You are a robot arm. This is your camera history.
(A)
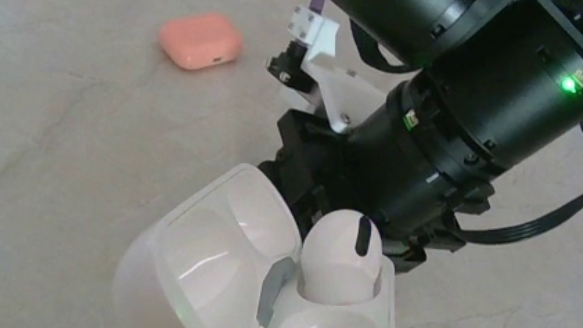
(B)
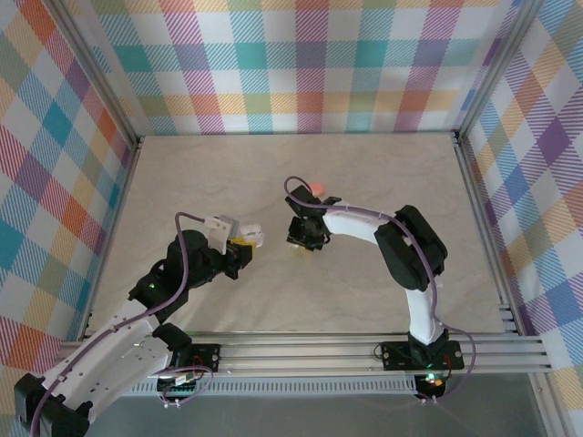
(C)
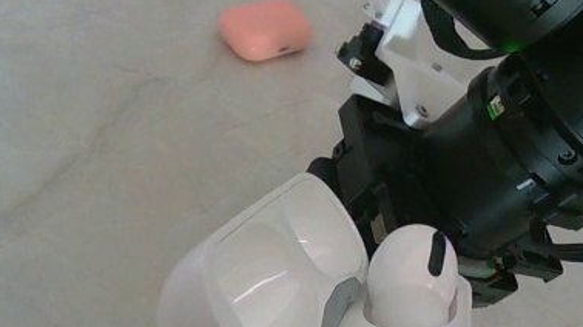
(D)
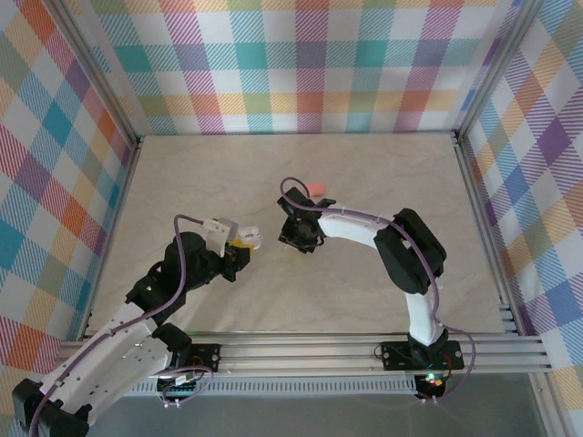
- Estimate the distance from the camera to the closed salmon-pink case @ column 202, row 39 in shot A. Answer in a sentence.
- The depth of the closed salmon-pink case @ column 202, row 39 in shot A is 40.2 cm.
